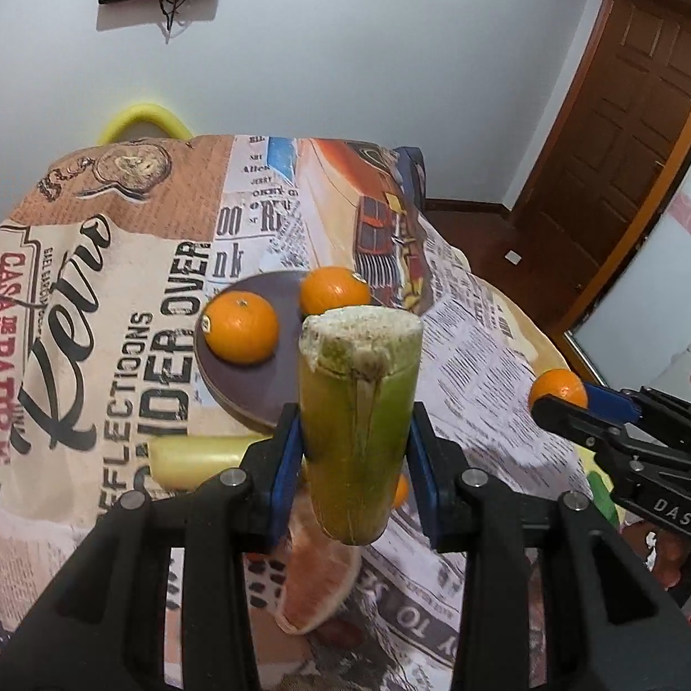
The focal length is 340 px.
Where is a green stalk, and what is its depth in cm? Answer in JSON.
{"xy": [358, 417], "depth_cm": 8.2}
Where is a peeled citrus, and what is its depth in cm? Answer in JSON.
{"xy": [319, 585], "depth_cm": 16.2}
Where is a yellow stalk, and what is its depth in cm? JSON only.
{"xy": [199, 459], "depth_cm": 19.2}
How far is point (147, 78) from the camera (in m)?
0.771
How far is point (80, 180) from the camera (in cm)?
32.9
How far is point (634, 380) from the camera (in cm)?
98.6
